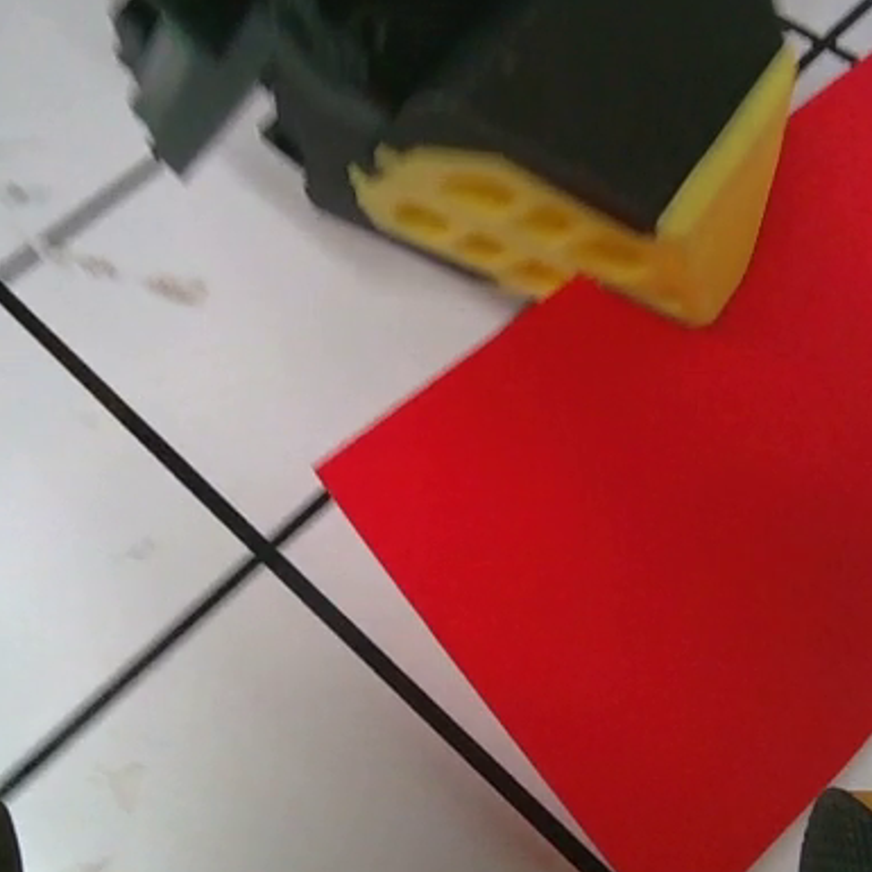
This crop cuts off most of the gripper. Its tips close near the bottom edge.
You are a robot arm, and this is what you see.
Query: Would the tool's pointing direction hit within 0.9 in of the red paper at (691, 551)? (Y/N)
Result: N
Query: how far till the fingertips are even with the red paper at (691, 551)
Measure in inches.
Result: 2.9 in
